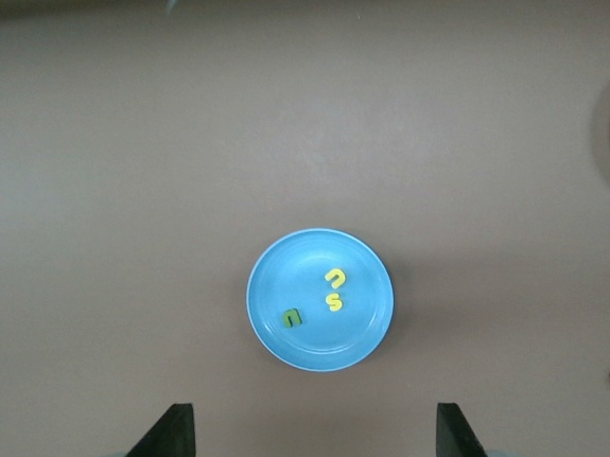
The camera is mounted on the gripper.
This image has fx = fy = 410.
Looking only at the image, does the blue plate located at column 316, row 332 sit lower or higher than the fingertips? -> Higher.
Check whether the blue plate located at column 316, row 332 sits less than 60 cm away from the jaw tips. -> Yes.
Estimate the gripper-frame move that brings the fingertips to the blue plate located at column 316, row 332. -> Left by 2.7 cm; down by 8.0 cm; forward by 40.8 cm.
